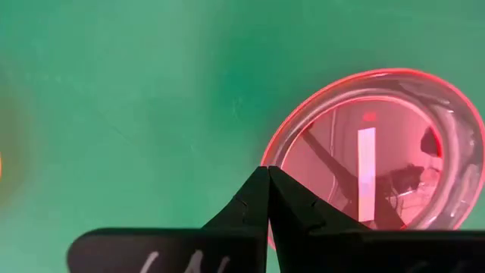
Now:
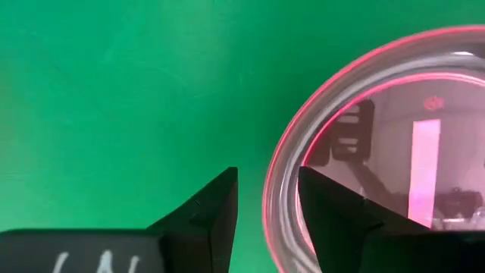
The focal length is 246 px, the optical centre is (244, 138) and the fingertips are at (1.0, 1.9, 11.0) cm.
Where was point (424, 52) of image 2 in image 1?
[358, 86]
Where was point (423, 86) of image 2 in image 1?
[361, 105]
